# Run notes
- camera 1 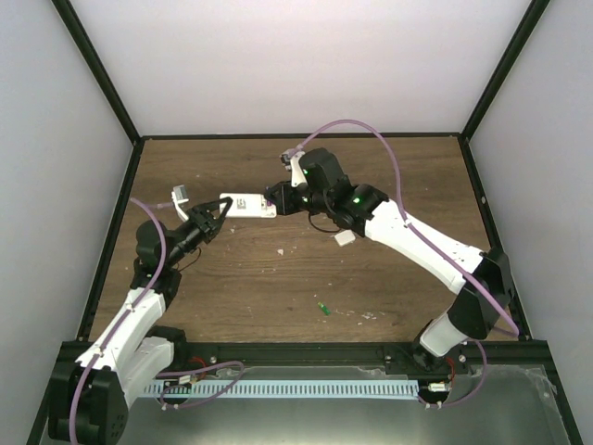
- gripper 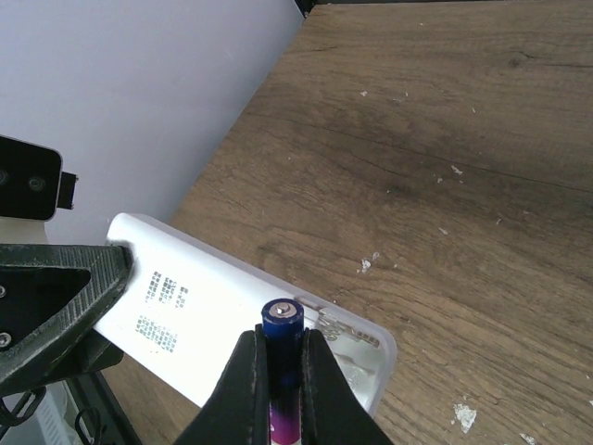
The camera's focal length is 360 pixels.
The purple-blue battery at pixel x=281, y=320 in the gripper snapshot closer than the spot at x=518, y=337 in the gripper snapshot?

Yes

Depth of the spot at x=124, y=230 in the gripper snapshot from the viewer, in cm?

15.0 centimeters

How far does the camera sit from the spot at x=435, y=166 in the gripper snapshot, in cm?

39.8 centimeters

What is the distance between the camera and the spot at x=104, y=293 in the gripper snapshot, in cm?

14.1 centimeters

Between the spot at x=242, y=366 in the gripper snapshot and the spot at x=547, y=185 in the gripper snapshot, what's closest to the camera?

The spot at x=242, y=366 in the gripper snapshot

